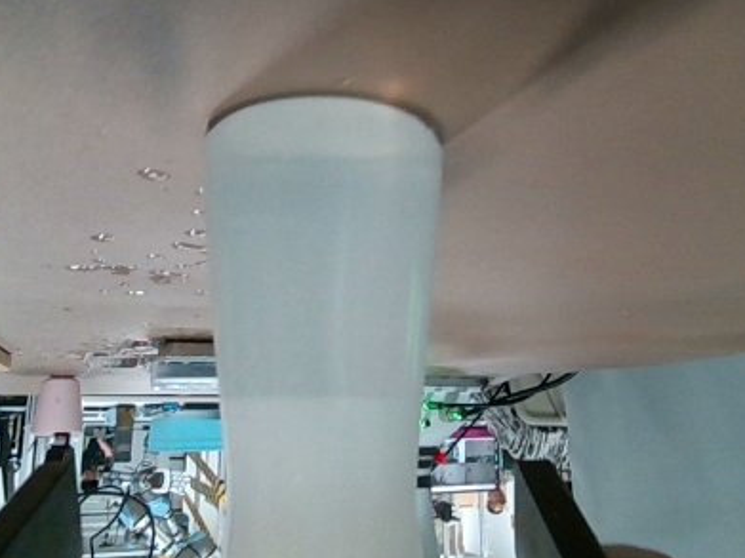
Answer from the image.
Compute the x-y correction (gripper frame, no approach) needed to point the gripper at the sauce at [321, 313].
right: 4 millimeters, up: 30 millimeters

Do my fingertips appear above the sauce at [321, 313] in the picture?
no

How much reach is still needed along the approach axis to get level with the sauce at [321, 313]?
21 millimeters

